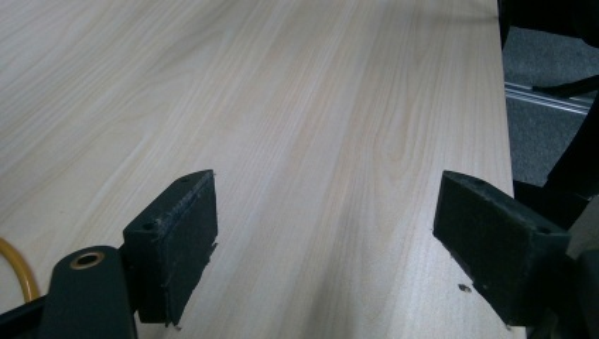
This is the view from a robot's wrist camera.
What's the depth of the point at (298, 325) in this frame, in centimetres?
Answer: I'd estimate 14 centimetres.
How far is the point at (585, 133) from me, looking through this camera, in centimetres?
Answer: Maybe 38 centimetres.
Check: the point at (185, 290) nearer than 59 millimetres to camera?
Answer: no
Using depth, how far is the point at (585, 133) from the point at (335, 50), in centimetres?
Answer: About 36 centimetres, straight-line.
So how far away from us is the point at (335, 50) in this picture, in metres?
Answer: The point at (335, 50) sits about 0.26 metres away.
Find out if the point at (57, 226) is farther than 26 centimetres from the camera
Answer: no
